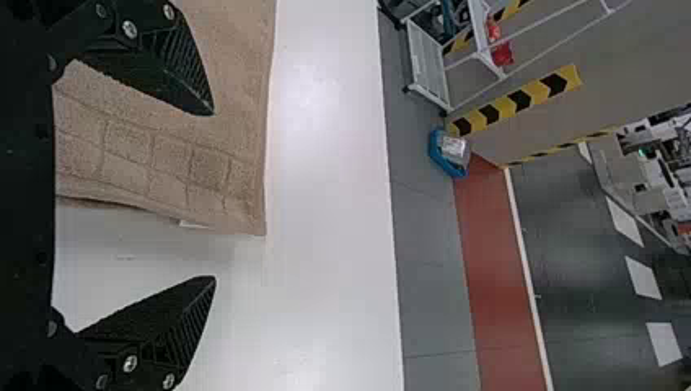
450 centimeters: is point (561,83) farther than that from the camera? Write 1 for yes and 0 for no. 0
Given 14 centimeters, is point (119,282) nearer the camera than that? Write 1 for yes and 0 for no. 0
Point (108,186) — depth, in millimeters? 219
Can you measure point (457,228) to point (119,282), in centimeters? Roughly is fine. 207
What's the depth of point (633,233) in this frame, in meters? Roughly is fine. 6.27
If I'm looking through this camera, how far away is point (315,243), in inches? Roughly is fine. 14
